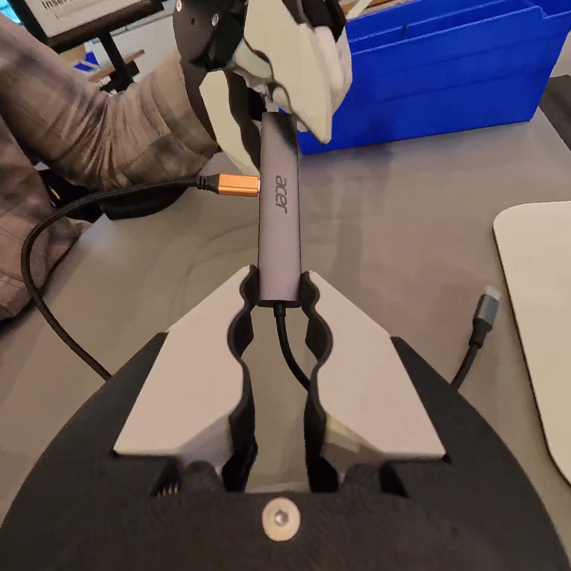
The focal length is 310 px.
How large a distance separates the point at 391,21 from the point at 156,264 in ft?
1.58

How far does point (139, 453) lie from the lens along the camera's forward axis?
6.0cm

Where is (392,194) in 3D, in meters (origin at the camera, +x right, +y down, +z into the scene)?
(0.109, -0.091, 0.330)

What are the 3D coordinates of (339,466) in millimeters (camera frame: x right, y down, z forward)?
(12, 43, 70)

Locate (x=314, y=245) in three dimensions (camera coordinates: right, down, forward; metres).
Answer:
(0.027, -0.037, 0.303)

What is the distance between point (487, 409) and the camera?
16.6 centimetres

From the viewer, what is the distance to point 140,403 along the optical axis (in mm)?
70

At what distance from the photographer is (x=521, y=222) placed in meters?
0.25

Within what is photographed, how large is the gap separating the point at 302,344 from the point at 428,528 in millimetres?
178

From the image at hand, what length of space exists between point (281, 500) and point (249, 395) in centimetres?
2.9

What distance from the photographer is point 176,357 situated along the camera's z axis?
0.08m

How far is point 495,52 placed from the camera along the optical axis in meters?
0.32

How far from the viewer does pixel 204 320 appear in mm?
98

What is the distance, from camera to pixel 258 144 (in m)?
0.21

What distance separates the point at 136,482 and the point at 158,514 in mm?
11

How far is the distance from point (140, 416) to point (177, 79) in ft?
1.19

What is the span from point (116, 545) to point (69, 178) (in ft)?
1.62

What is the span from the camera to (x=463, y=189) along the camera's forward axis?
1.006 feet
